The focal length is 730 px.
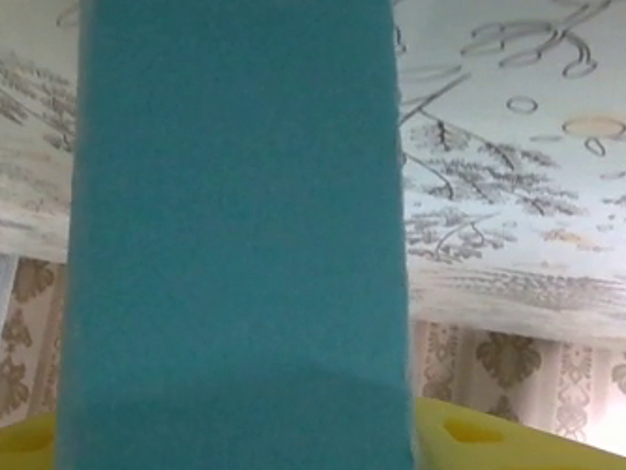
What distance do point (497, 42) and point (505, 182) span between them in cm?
7.1

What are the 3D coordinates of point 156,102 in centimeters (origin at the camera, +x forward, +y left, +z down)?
(6.3, 1.4, -1.2)

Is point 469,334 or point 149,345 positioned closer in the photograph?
point 149,345

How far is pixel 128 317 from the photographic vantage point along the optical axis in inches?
2.40

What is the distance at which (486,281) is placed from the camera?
342 millimetres

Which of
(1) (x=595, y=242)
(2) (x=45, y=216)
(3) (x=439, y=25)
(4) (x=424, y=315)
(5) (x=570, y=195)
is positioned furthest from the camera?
(4) (x=424, y=315)

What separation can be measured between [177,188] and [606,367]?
843 millimetres

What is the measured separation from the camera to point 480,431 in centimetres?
8.5

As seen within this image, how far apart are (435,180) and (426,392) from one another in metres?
0.704

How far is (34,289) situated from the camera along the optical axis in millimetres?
869

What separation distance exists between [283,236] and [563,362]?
0.824 metres

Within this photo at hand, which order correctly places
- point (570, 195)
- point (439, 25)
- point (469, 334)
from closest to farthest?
point (439, 25) < point (570, 195) < point (469, 334)

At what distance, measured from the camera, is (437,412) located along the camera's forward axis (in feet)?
0.289

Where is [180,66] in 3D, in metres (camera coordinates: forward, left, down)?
(0.063, 0.012, -0.015)

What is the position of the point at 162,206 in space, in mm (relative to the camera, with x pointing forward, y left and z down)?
(62, 13, -2)

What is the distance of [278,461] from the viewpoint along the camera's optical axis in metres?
0.062

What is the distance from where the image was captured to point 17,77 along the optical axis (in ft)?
0.418

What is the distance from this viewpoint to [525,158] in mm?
135

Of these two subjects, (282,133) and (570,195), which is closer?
(282,133)

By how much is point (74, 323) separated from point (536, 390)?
825 millimetres

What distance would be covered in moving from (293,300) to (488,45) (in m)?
0.045

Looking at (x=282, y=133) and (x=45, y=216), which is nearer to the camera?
(x=282, y=133)

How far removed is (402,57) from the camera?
96mm
